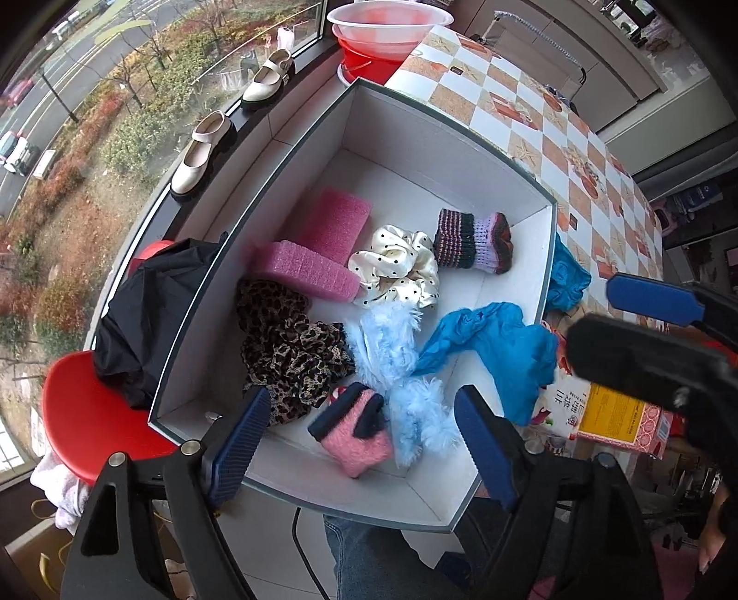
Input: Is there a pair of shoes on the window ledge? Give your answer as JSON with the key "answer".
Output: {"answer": "yes"}
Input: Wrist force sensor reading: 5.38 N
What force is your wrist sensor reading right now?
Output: 5.38 N
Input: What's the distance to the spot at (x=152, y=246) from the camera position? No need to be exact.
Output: 45cm
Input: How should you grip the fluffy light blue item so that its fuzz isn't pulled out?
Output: Gently, with a loose, wide pinch
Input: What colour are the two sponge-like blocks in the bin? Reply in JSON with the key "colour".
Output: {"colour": "pink"}
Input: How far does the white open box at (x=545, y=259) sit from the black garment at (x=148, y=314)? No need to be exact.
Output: 50cm
